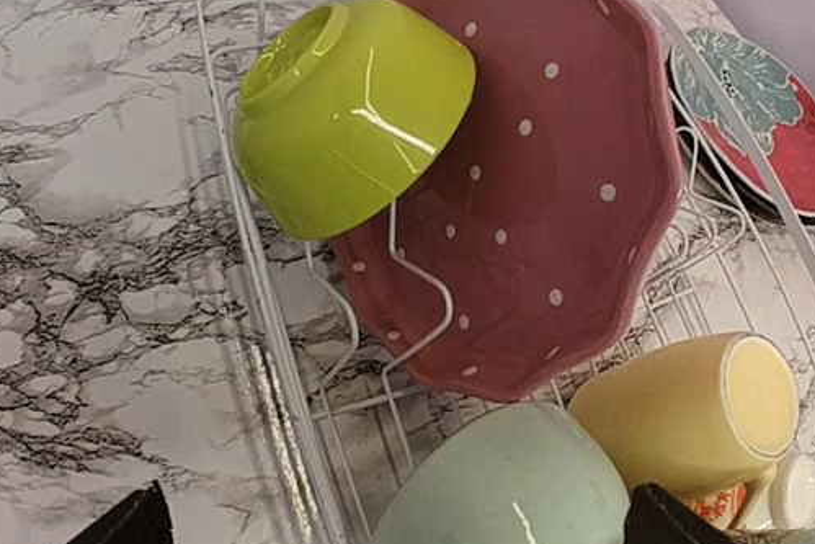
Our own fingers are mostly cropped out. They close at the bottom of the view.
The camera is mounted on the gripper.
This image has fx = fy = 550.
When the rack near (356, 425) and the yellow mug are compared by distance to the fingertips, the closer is the yellow mug.
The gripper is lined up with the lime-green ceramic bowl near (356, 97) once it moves 0.013m left and 0.053m up.
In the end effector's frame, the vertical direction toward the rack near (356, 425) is down.
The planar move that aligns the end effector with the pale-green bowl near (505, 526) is 0.036m right and 0.066m down.
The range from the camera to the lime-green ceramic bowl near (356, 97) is 0.190m.
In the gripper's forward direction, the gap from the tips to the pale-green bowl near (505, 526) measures 0.046m.
